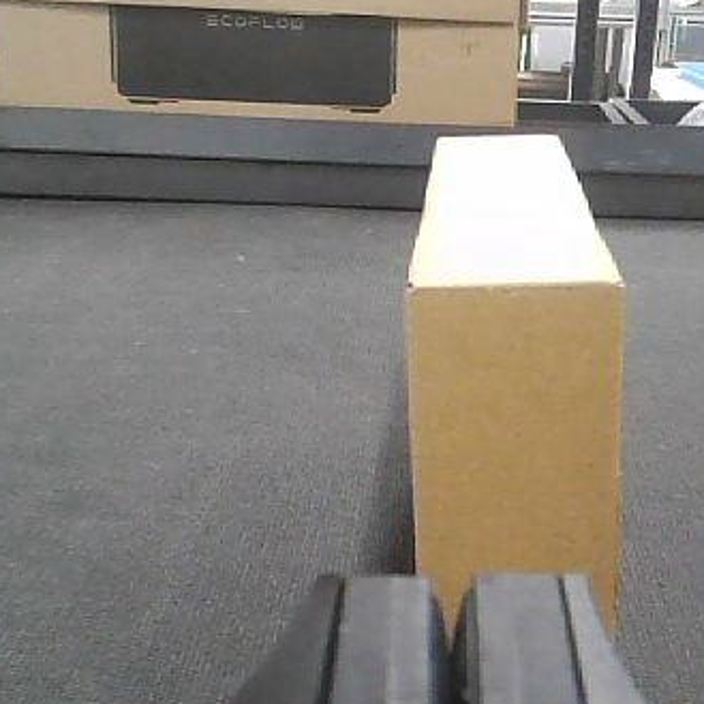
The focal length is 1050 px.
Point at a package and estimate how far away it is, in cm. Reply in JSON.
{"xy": [514, 283], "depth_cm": 25.1}
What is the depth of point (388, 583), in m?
0.109
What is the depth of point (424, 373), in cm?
25.7
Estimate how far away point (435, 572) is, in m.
0.278
